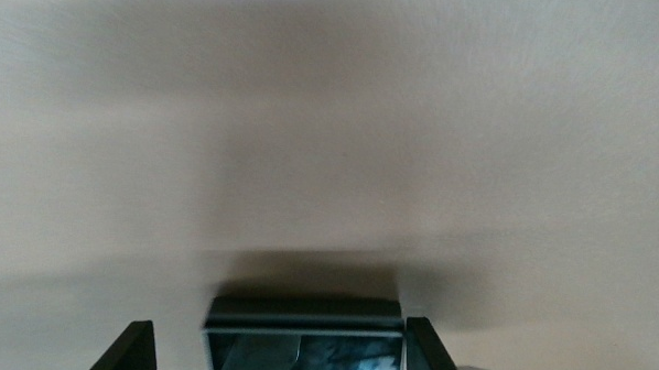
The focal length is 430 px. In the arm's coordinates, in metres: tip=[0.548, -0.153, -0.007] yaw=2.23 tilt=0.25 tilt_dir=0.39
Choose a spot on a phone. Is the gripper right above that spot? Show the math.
Phone: at (304, 366)
Spot straight below the gripper: (280, 326)
Offset right in the image ≈ 0.010 m
Offset up in the image ≈ -0.007 m
Image right, in the arm's axes = (cos(yaw), sin(yaw)) = (cos(2.23), sin(2.23)) = (-0.612, 0.790)
Image up, in the arm's axes = (-sin(yaw), cos(yaw)) = (-0.790, -0.612)
Move = offset right × image right + offset up × image up = 0.010 × (-0.612, 0.790) + (-0.007) × (-0.790, -0.612) = (-0.001, 0.012) m
Target = tip + move = (0.548, -0.153) + (-0.001, 0.012) = (0.547, -0.141) m
Distance to move = √((-0.001)² + 0.012²) = 0.012 m
Lined up (within 0.02 m)? 0.012 < 0.02, so yes
